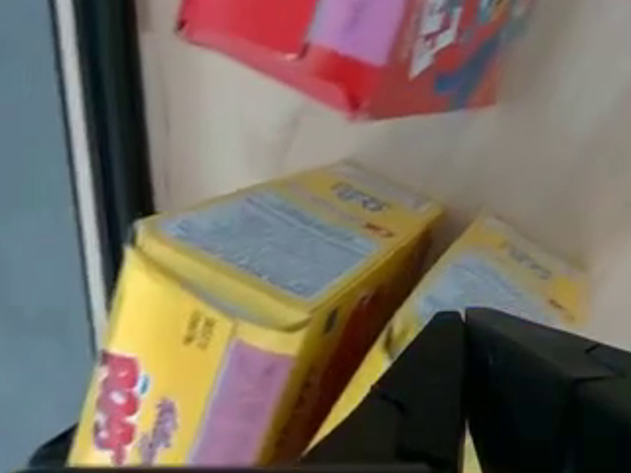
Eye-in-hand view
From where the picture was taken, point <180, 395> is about 5.0 inches away.
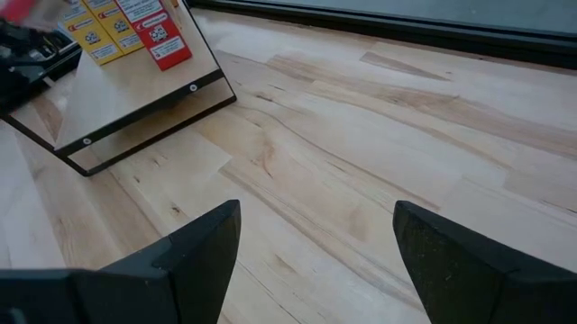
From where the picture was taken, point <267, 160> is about 11.3 inches away.
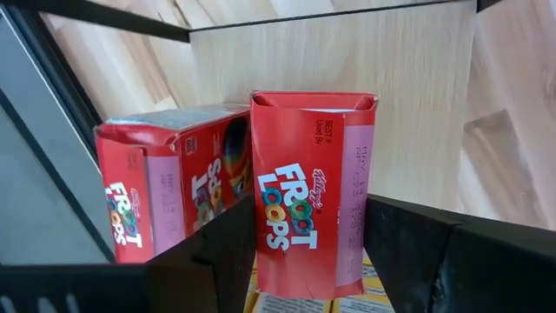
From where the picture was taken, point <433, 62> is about 7.0 inches away.
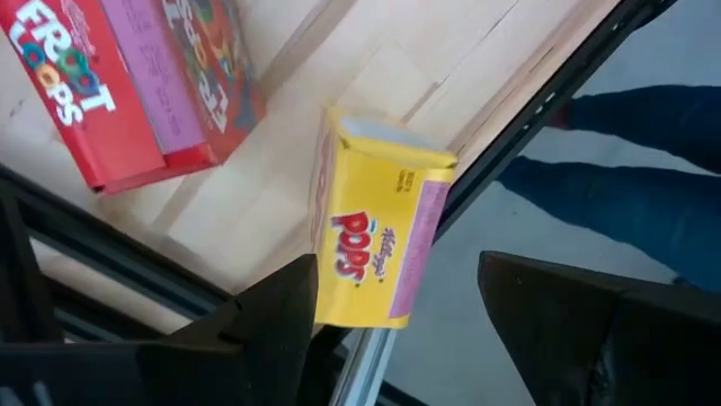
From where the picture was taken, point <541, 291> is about 2.9 inches away.
